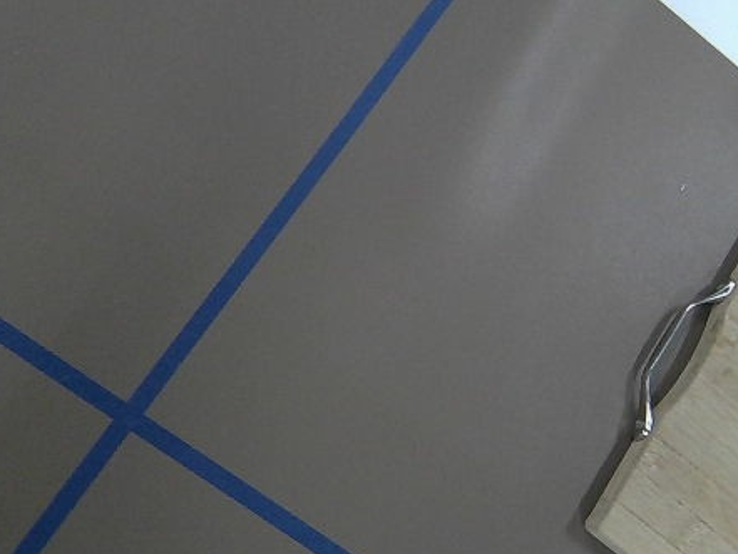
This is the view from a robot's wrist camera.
The spot at pixel (51, 136) — depth, in cm?
39.7 cm

The spot at pixel (77, 112) from the spot at pixel (141, 46), distance, in cm?
5.0 cm

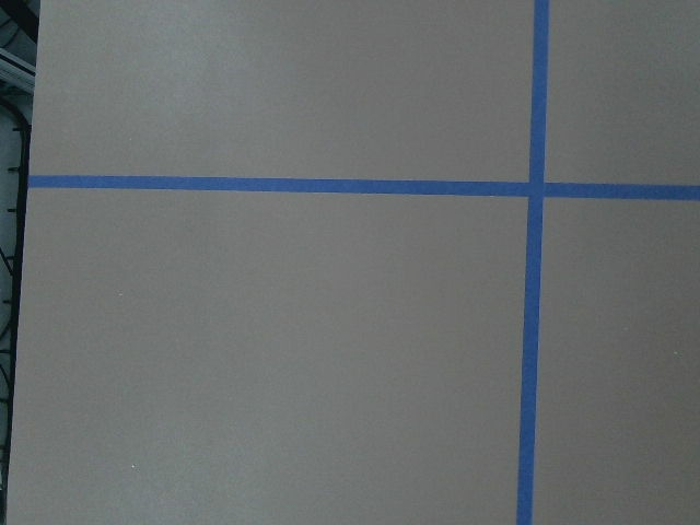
The spot at pixel (616, 133) — depth, in cm?
33.8 cm

The spot at pixel (333, 59) from the spot at pixel (124, 304), distance, in cm?
24.1 cm

